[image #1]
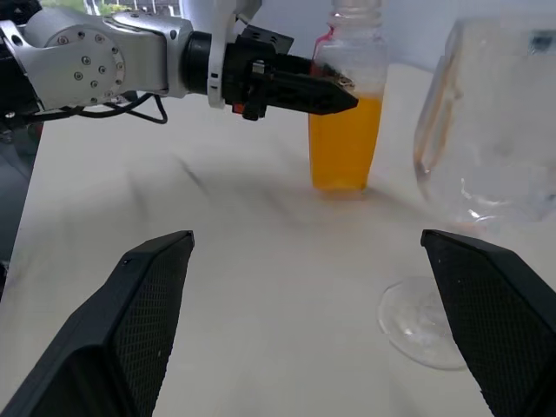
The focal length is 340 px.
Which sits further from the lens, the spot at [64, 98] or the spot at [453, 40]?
the spot at [64, 98]
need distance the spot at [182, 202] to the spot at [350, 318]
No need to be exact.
187 mm
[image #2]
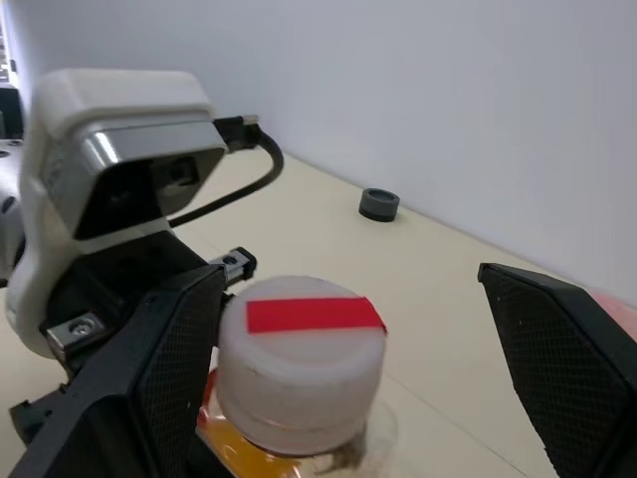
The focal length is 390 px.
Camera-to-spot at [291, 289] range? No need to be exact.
110 mm
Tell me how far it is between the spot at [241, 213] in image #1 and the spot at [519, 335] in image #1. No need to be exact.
254 mm
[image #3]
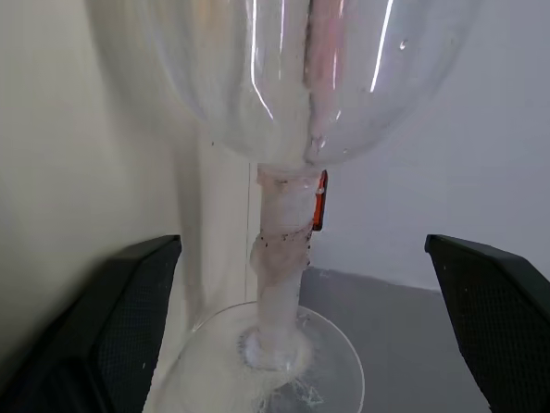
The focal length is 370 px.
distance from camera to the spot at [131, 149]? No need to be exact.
89 mm
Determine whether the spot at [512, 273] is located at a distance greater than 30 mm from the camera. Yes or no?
yes
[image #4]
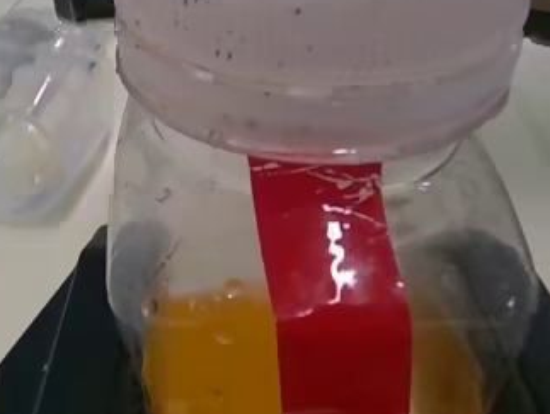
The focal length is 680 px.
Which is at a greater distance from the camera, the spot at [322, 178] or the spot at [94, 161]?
the spot at [94, 161]
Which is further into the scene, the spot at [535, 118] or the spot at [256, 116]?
the spot at [535, 118]
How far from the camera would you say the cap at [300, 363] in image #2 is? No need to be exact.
87 mm
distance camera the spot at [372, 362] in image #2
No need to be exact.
93 mm
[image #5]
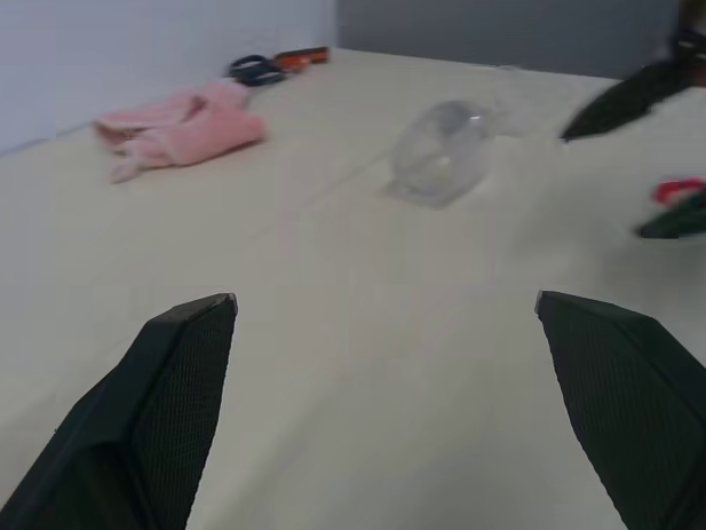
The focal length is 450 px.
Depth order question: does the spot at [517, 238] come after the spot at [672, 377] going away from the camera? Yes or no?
yes
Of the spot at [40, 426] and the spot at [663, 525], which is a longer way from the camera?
the spot at [40, 426]
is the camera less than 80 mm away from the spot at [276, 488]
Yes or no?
no
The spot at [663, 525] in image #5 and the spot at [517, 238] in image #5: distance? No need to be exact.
272 mm
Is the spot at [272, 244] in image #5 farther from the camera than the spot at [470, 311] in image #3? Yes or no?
yes
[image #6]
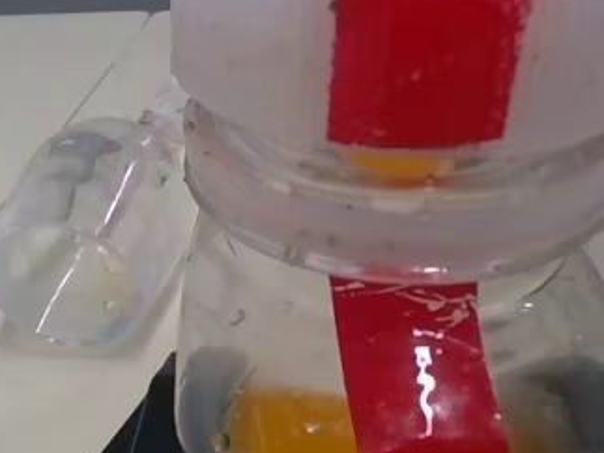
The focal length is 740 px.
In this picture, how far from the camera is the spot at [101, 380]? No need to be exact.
259 mm
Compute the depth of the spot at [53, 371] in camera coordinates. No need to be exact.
265 mm
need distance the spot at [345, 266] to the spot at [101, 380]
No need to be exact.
219 mm
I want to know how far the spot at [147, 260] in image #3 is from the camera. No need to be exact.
76 mm
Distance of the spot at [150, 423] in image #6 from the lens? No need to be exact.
69 mm
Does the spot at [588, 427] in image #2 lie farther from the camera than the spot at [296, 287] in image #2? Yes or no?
no
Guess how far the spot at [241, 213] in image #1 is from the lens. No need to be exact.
306 mm
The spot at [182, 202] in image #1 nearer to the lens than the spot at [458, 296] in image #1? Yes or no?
no
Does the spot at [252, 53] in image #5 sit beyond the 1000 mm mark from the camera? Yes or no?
no
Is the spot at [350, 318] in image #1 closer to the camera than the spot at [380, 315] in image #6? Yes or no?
no
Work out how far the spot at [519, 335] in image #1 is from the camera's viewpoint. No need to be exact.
64 mm
